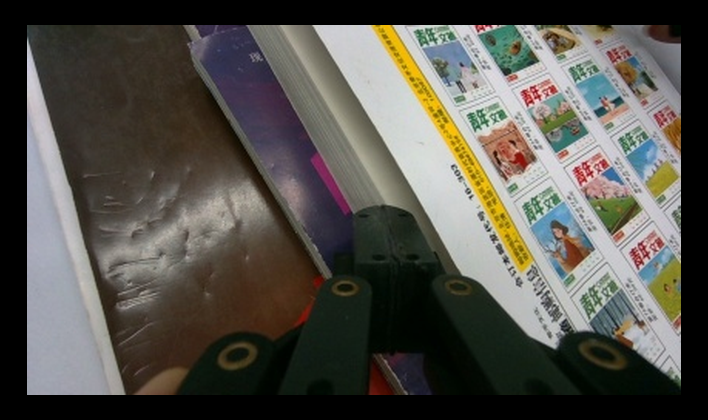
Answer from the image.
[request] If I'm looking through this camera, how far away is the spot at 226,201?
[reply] The spot at 226,201 sits about 12.5cm away.
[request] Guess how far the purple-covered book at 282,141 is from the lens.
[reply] Roughly 11.6cm from the viewpoint.
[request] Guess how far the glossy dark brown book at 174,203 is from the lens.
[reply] That's 12.0cm.
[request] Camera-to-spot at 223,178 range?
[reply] 12.7cm.
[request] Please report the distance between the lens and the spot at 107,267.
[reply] Close to 10.8cm.
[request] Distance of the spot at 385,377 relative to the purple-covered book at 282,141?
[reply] The distance is about 8.6cm.
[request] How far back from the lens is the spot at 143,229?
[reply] Depth: 11.4cm.
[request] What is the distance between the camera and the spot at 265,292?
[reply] Maybe 12.0cm.
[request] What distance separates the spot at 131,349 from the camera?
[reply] Around 10.4cm.
